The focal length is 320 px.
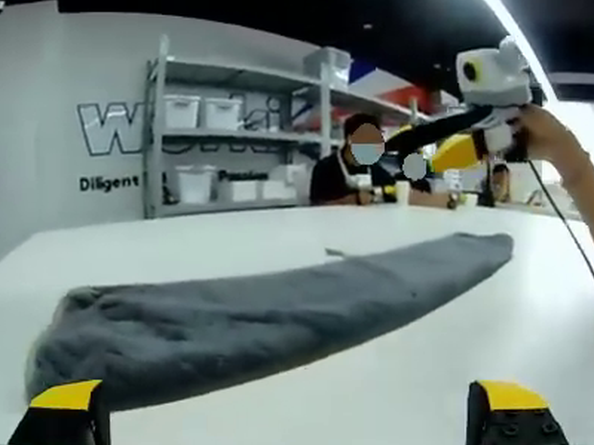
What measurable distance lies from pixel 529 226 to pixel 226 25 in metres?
3.14

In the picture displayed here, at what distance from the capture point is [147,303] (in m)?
0.23

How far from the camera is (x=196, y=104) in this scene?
2106 millimetres

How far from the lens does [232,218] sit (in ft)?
3.42

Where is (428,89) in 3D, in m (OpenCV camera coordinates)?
(2.370, -2.434, 4.998)

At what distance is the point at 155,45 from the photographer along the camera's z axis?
2.36 meters

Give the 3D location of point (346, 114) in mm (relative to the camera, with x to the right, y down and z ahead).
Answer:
(637, -1381, 3840)

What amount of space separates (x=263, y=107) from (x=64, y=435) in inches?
131.81

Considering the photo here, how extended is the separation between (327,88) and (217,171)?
129.8 centimetres

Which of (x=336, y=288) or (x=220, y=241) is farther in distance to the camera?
(x=220, y=241)

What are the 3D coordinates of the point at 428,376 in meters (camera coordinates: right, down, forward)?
(0.089, 0.101, 0.179)

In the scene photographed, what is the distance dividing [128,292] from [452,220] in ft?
3.57

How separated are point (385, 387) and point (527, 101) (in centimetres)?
32.6

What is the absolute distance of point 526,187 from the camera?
189.07 inches

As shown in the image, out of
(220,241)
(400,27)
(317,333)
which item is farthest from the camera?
(400,27)

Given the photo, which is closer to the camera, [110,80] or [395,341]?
[395,341]

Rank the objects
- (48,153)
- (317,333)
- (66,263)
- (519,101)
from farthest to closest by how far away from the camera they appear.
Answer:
(48,153)
(66,263)
(519,101)
(317,333)

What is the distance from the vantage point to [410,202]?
5.433 ft

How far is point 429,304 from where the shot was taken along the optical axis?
291 millimetres

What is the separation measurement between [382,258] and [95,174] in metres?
2.57

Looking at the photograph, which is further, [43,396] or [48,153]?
[48,153]

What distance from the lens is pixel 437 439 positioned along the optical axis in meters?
0.12

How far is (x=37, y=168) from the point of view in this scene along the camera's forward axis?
187.2cm
